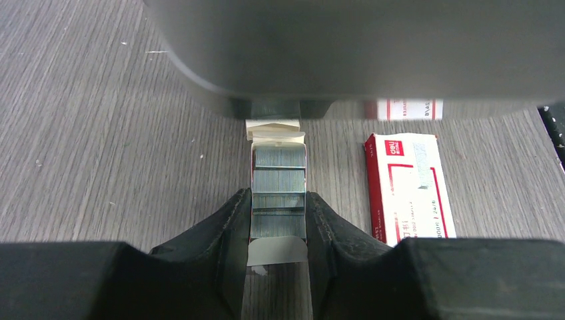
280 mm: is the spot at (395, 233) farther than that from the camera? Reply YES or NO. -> NO
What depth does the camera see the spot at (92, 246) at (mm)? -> 33 mm
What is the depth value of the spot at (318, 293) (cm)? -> 8.8 cm
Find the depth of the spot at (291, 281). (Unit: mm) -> 140 mm
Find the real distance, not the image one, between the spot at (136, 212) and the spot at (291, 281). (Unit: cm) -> 8.6 cm
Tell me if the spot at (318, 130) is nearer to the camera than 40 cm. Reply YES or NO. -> YES
